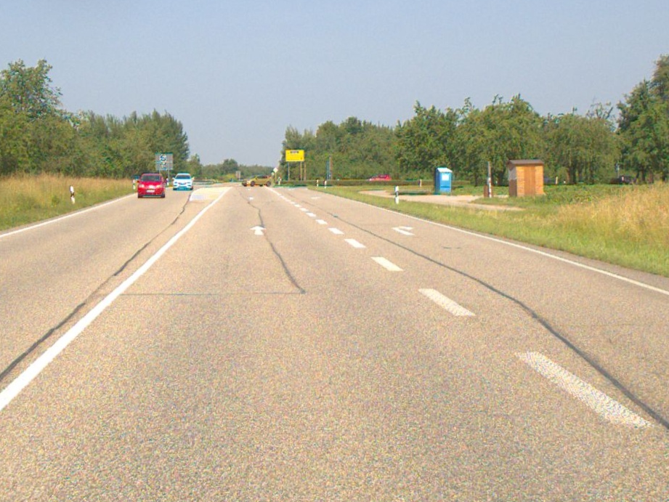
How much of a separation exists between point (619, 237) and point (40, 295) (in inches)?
598

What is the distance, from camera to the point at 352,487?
19.8 ft

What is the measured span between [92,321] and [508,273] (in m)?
8.48

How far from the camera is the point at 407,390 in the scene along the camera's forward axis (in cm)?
881

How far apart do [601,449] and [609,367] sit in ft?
9.37

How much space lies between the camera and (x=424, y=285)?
17.2m

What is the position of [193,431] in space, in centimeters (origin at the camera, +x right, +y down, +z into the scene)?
(-88, 107, 732)

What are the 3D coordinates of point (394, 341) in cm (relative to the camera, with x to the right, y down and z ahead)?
(57, 82, 1126)

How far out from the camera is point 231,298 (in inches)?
590

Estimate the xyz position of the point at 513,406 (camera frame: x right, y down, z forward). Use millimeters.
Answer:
(1231, 1019, 8260)

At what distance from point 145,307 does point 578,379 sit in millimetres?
6329

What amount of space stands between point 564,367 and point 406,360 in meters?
1.31

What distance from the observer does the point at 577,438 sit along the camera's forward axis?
7.21 metres

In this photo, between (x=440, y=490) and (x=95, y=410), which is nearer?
(x=440, y=490)

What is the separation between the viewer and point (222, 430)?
7.42 meters

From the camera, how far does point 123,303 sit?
14473mm

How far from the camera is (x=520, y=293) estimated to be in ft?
51.9

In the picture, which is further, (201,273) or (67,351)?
(201,273)

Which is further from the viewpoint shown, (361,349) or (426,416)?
(361,349)

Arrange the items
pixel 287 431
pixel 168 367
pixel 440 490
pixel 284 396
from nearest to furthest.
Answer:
1. pixel 440 490
2. pixel 287 431
3. pixel 284 396
4. pixel 168 367

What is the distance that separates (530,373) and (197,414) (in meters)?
2.98

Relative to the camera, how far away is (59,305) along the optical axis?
14271 millimetres

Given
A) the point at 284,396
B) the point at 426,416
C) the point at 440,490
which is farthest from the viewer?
the point at 284,396
